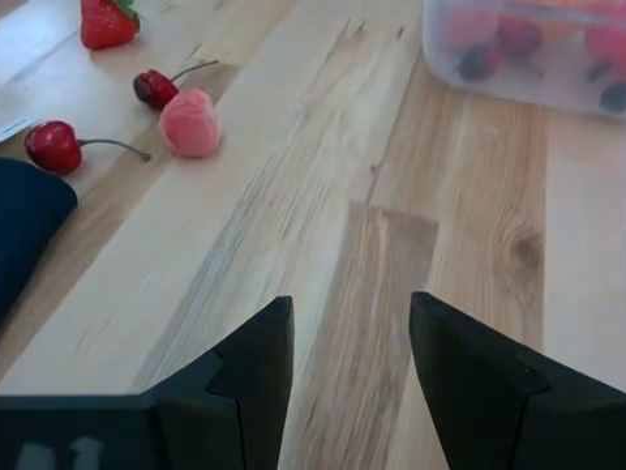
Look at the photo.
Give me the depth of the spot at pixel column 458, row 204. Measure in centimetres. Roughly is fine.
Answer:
19 centimeters
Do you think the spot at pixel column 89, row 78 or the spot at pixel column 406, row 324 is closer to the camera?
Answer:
the spot at pixel column 406, row 324
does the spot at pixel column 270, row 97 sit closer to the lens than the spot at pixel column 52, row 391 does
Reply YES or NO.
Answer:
NO
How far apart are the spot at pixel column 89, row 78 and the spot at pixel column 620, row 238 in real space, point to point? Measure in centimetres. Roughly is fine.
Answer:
29 centimeters
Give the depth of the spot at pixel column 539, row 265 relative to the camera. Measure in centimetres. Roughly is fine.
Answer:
17 centimeters
